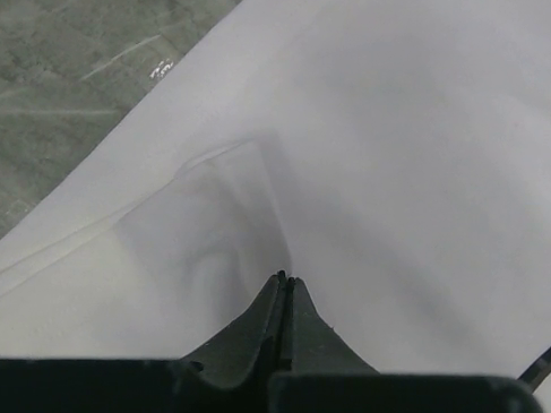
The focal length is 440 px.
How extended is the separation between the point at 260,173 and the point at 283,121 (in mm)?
21

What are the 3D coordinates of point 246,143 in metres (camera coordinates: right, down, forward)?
(-0.011, -0.024, 0.169)

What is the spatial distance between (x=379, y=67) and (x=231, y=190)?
2.94 inches

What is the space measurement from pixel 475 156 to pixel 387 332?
3.24 inches

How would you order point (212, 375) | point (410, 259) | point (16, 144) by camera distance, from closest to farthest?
point (212, 375), point (16, 144), point (410, 259)

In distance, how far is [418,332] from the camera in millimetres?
184

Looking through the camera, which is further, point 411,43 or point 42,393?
point 411,43

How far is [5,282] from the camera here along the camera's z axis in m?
0.163

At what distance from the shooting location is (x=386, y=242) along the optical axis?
17.9cm

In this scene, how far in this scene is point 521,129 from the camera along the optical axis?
181 millimetres

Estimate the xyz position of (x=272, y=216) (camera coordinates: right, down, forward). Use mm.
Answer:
(-1, 4, 173)

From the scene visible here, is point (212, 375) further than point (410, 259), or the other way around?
point (410, 259)

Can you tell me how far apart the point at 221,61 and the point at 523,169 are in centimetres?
13.2

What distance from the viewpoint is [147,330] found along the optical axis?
17.0 centimetres

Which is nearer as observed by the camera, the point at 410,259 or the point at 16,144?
the point at 16,144

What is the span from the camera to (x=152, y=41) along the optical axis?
163mm

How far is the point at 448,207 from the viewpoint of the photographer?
181 mm

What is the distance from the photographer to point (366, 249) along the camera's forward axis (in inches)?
7.01

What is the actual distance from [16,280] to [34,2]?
0.096 m

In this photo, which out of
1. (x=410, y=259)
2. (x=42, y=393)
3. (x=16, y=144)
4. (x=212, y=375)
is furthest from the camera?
(x=410, y=259)

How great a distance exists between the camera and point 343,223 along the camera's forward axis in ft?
0.577

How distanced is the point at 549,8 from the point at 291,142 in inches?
4.78

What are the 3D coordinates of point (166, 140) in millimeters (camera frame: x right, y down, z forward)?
(-39, -24, 166)
